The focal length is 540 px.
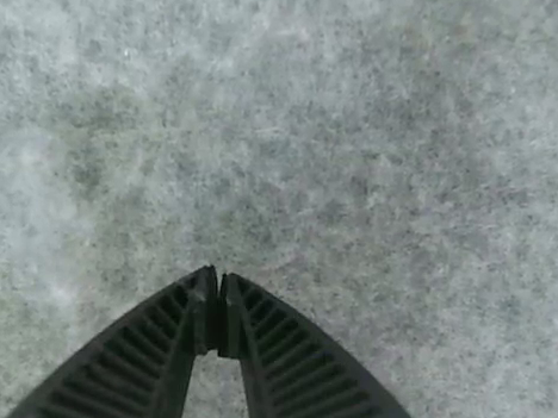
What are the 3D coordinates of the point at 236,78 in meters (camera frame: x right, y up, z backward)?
(-0.010, 0.031, -0.127)

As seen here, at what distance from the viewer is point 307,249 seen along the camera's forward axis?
0.446 ft

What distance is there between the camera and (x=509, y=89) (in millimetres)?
140

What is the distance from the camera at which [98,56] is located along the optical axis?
12.0 cm

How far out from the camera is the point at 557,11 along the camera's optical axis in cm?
13.9

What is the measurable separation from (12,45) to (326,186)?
0.079 m

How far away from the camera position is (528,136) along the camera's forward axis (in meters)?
0.143

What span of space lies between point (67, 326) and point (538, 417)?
0.128 metres

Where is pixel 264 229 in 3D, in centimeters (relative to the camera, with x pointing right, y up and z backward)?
(-0.4, -0.5, -13.3)

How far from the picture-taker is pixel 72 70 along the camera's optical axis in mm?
119

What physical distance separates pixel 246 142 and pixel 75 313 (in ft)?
0.190

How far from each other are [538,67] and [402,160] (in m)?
0.042

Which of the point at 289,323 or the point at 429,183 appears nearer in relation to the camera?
the point at 289,323

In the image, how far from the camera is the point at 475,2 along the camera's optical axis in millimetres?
135

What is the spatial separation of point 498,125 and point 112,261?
10.2 cm

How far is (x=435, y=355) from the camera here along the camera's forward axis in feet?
0.482

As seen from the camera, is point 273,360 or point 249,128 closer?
point 273,360

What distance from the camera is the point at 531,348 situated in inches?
5.99

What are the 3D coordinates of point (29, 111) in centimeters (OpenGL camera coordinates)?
(-5.7, 2.2, -11.9)

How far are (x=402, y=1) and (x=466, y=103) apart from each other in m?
0.030
